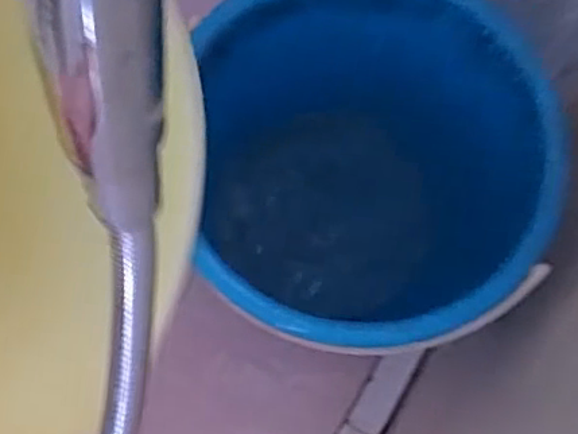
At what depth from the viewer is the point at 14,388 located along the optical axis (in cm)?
47.5

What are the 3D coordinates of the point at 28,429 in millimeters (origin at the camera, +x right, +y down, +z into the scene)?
(-163, 134, 470)

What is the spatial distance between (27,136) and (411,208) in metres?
0.561

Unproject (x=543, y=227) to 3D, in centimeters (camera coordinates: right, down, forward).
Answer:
(20.5, 0.8, 66.0)

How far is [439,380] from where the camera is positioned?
915 millimetres

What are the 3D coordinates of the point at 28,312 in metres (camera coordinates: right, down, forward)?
(-0.169, 0.062, 0.486)

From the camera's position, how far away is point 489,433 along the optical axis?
901 millimetres

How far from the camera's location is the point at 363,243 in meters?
0.944

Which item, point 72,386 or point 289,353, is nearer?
point 72,386

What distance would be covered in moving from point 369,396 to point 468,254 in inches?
7.96

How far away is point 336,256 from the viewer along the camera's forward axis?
944 mm

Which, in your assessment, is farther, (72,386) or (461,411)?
(461,411)

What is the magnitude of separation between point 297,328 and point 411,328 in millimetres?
92

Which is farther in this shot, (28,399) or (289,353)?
(289,353)

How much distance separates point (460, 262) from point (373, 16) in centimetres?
32.5

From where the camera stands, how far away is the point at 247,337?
0.962m

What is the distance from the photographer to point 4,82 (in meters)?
0.454

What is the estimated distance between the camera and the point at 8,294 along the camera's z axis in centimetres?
48.4

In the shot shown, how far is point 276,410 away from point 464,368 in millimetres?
224

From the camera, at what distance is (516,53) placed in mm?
688

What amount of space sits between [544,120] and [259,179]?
359 mm
